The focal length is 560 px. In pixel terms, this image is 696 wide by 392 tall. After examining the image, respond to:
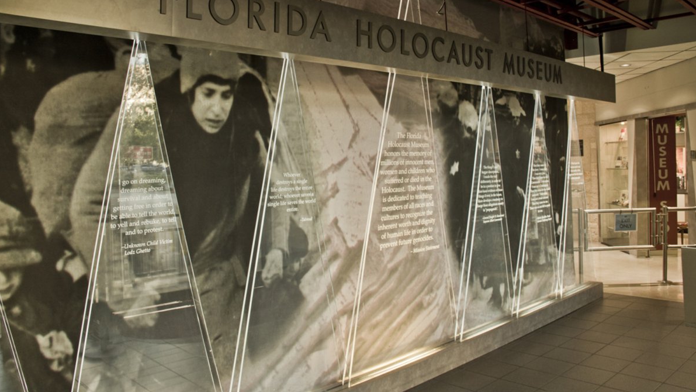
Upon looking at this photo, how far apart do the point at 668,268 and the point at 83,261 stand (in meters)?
8.31

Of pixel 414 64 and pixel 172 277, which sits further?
pixel 414 64

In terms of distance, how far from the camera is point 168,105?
261cm

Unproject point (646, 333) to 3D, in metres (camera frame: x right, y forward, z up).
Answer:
(2.66, 4.96, -1.22)

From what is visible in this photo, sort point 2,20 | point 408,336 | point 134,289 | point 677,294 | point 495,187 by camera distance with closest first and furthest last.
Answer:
point 2,20 → point 134,289 → point 408,336 → point 495,187 → point 677,294

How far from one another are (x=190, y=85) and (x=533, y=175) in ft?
12.1

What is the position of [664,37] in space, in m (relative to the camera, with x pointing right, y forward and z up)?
(3.64, 6.40, 1.82)

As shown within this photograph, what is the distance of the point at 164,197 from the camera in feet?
8.48

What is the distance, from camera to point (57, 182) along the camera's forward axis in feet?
7.44

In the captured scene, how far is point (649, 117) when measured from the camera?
30.8 feet

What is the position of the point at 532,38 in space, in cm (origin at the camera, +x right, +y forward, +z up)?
(177, 533, 151)

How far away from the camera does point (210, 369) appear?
275 cm

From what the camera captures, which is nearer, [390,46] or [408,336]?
[390,46]

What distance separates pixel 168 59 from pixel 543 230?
4143mm

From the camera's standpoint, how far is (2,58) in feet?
7.03

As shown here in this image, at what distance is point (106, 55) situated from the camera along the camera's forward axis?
2.41m

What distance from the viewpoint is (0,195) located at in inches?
84.0

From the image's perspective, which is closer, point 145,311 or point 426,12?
point 145,311

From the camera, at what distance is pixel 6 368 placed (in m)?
2.14

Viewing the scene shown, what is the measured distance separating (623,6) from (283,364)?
16.5 feet

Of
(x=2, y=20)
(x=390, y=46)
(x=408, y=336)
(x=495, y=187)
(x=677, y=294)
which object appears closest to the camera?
(x=2, y=20)

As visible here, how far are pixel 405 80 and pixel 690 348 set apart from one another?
3.21 meters

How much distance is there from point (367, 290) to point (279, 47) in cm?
169
